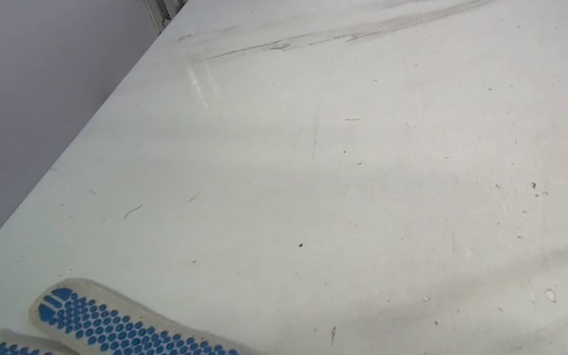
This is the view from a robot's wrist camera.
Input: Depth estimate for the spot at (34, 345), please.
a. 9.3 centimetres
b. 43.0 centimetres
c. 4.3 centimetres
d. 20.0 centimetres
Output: d.
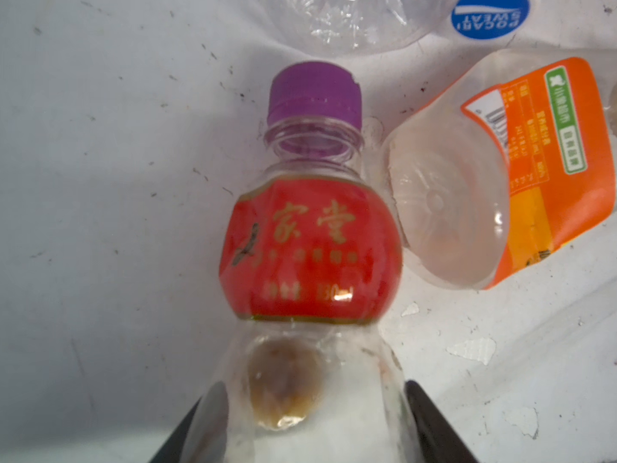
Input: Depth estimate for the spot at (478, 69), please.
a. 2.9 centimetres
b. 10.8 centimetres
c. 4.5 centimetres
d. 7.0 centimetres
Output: b.
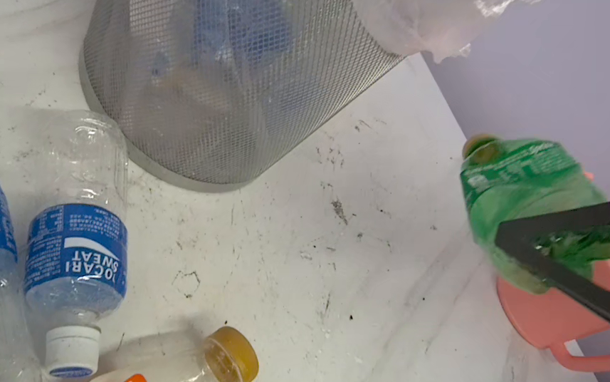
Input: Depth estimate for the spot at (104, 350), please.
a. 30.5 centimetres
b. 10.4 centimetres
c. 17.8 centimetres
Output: a.
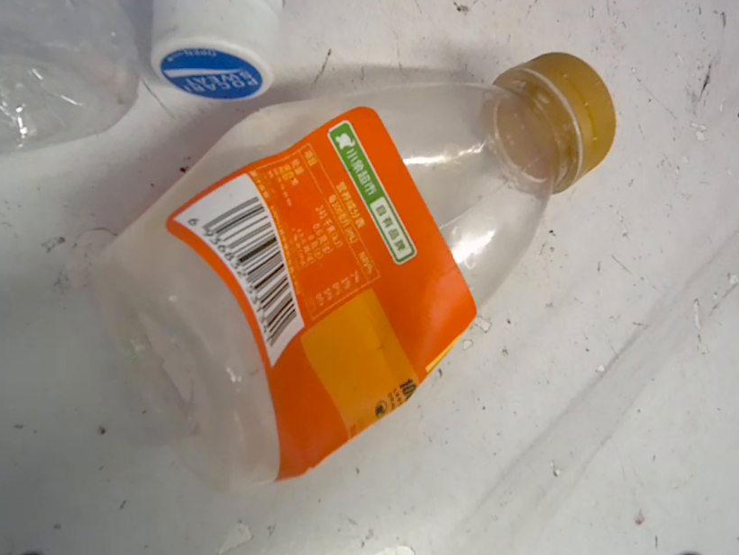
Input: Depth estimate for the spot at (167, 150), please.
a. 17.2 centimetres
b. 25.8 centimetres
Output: a.
